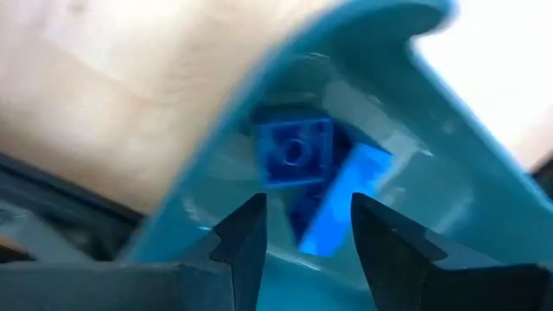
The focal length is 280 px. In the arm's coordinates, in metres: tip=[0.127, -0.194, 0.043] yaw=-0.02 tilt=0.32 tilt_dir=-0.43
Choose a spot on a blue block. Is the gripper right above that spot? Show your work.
Blue block: at (292, 130)
Going straight down, the gripper lands at: (278, 165)
Offset right in the image ~ 0.008 m
Offset up in the image ~ 0.018 m
Image right, in the arm's axes = (cos(yaw), sin(yaw)) = (cos(-0.02), sin(-0.02)) = (1.000, -0.020)
Image up, in the arm's axes = (-sin(yaw), cos(yaw)) = (0.020, 1.000)
Move = offset right * image right + offset up * image up = 0.008 * (1.000, -0.020) + 0.018 * (0.020, 1.000) = (0.008, 0.018) m
New position = tip + move = (0.127, -0.194) + (0.008, 0.018) = (0.135, -0.176) m
Length of the move = sqrt(0.008**2 + 0.018**2) = 0.01970 m
Lined up (within 0.02 m)? 0.01970 < 0.02, so yes
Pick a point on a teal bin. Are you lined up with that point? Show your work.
Teal bin: at (350, 68)
Going straight down, the gripper lands at: (278, 165)
Offset right in the image ~ 0.044 m
Offset up in the image ~ 0.043 m
Image right, in the arm's axes = (cos(yaw), sin(yaw)) = (cos(-0.02), sin(-0.02)) = (1.000, -0.020)
Image up, in the arm's axes = (-sin(yaw), cos(yaw)) = (0.020, 1.000)
Move = offset right * image right + offset up * image up = 0.044 * (1.000, -0.020) + 0.043 * (0.020, 1.000) = (0.045, 0.042) m
New position = tip + move = (0.127, -0.194) + (0.045, 0.042) = (0.172, -0.152) m
Length of the move = sqrt(0.045**2 + 0.042**2) = 0.062 m
Lined up (within 0.02 m)? 0.062 >= 0.02, so no
